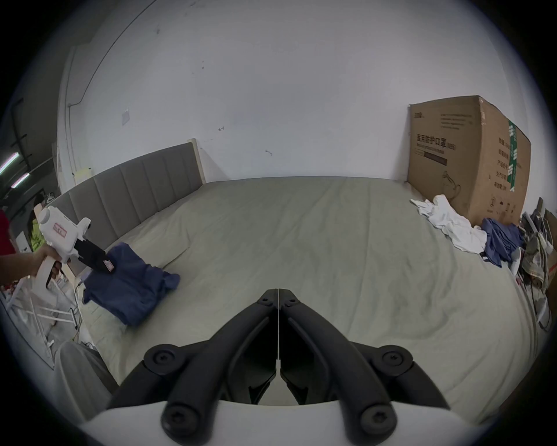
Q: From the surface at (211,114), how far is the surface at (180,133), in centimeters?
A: About 36.4 centimeters
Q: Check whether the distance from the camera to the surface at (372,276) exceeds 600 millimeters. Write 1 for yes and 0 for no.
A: 0
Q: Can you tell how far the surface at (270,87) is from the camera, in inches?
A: About 31.6 inches
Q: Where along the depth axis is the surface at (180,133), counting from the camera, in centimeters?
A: About 110.3 centimeters
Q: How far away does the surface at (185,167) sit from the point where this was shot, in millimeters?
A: About 1032 millimeters
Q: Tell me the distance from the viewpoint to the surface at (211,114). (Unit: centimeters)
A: About 97.6 centimeters
